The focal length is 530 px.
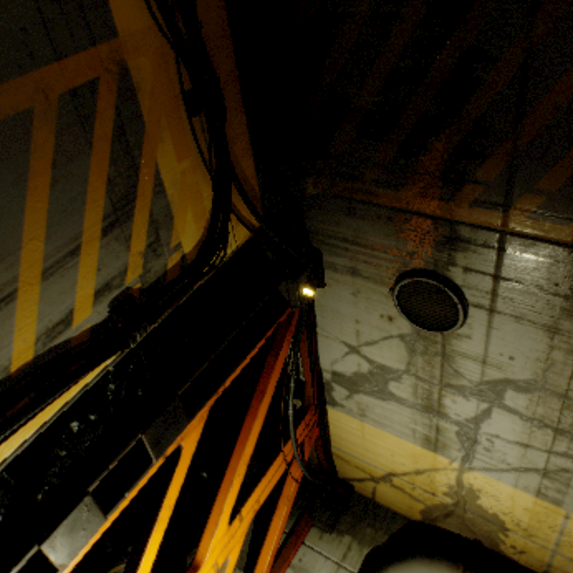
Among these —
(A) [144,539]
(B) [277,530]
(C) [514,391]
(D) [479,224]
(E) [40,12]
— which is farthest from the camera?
(B) [277,530]

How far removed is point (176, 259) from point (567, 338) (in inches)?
146

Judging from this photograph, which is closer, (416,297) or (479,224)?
(479,224)

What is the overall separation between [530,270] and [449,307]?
962 mm

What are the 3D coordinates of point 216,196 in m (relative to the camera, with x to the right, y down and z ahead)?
(-0.60, -0.79, 4.50)

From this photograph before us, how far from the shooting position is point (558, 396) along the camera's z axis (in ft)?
18.2

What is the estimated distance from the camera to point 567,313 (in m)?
4.86

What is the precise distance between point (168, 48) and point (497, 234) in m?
3.19

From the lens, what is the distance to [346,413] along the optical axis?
26.3ft

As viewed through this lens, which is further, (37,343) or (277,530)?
(277,530)

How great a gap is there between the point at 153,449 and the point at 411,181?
3.36m

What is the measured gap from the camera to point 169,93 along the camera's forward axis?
3801 mm

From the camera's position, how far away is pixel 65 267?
3495 millimetres

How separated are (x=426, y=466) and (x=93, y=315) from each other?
564 centimetres

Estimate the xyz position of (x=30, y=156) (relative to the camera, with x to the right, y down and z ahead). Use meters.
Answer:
(-1.49, -0.77, 3.07)

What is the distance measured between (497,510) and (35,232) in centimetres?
693

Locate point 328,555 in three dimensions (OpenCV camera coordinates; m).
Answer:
(0.67, 4.21, 8.69)

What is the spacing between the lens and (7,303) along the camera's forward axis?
323 centimetres

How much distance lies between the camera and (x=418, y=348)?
627 centimetres

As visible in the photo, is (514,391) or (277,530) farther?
(277,530)

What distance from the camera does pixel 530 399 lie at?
5782 millimetres

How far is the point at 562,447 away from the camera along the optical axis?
5972mm

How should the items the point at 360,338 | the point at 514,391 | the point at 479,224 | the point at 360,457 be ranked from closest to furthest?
1. the point at 479,224
2. the point at 514,391
3. the point at 360,338
4. the point at 360,457
